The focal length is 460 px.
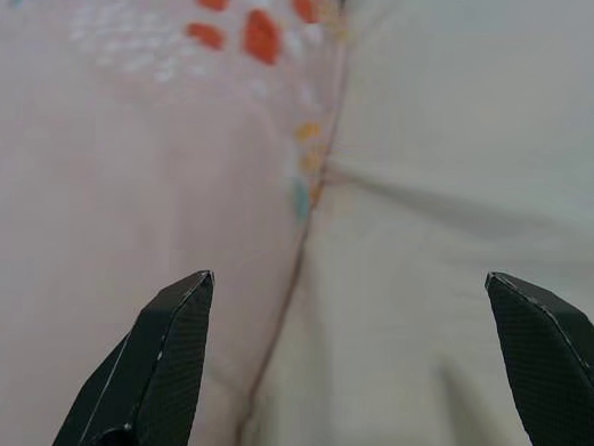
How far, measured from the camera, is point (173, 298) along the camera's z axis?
93 mm

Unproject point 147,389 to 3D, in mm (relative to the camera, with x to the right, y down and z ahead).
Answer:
(-23, 26, 72)

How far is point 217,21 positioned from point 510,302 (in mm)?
273

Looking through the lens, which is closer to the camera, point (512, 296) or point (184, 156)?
point (512, 296)

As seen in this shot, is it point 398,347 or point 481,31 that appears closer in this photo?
point 398,347

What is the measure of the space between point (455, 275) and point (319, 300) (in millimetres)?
63

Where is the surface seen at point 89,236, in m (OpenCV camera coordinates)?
(-0.082, 0.005, 0.186)

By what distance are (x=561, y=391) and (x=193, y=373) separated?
0.223 ft

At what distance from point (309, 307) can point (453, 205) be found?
81 millimetres

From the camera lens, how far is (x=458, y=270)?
186 millimetres

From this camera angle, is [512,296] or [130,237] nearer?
[512,296]

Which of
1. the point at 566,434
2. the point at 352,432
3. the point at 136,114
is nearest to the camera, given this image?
the point at 566,434

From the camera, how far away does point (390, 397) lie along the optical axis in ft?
0.56

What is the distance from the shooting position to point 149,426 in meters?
0.07

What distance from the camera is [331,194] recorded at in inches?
10.19

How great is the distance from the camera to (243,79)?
29.8 centimetres

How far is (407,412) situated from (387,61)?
0.836 feet

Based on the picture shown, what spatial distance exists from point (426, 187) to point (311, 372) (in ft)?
0.34

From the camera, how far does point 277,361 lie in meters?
0.21

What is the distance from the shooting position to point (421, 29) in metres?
0.35

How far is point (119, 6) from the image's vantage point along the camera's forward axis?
0.27 metres

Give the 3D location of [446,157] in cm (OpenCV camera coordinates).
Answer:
(7.7, -3.3, 23.4)

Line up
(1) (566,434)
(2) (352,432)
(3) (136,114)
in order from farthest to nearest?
(3) (136,114), (2) (352,432), (1) (566,434)
